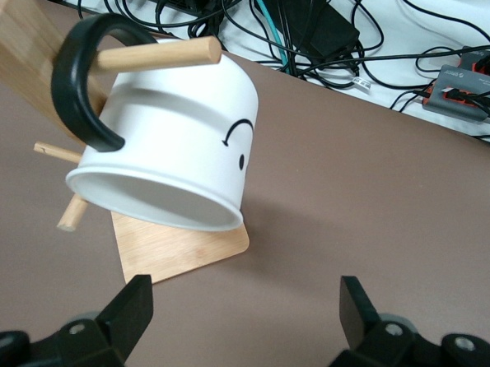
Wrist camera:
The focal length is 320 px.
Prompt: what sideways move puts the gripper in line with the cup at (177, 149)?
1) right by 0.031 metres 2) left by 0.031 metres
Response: 2) left by 0.031 metres

